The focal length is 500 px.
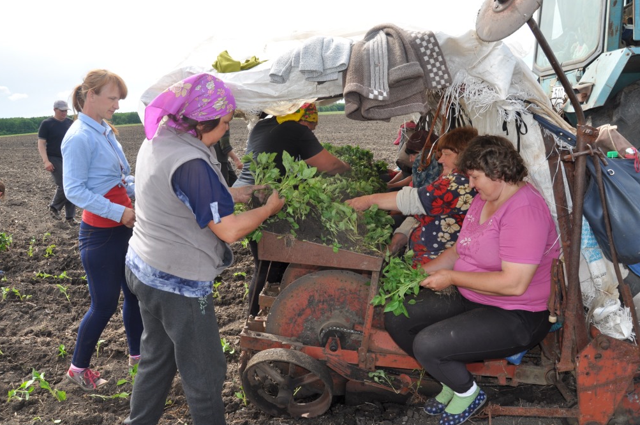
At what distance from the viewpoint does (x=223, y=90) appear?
2295 mm

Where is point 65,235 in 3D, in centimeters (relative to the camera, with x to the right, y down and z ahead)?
(-368, 34, 716)

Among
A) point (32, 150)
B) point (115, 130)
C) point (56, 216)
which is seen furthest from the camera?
point (32, 150)

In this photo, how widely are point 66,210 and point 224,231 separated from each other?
666cm

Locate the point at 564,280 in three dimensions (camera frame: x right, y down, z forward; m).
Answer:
(1.35, 0.37, 2.73)

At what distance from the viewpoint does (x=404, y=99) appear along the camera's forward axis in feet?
9.10

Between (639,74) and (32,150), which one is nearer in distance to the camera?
(639,74)

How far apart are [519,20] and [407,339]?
179 centimetres

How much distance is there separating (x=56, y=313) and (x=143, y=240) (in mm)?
2937

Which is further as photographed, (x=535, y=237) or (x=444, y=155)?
(x=444, y=155)

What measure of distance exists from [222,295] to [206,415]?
2.46m

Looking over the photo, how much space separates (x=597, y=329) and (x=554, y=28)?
3.73 meters

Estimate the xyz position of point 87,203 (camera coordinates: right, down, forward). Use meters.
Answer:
(-1.42, -0.05, 3.03)

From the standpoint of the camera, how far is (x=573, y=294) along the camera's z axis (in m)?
2.61

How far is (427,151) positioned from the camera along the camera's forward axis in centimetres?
375

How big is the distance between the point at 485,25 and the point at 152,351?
7.63ft

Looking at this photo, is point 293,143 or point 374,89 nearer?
point 374,89

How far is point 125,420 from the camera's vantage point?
272cm

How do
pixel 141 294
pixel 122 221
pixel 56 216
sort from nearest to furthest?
pixel 141 294 < pixel 122 221 < pixel 56 216

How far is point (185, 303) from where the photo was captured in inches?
94.4

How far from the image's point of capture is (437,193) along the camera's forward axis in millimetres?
3034

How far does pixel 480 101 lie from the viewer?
2.81m

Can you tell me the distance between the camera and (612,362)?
2692 mm
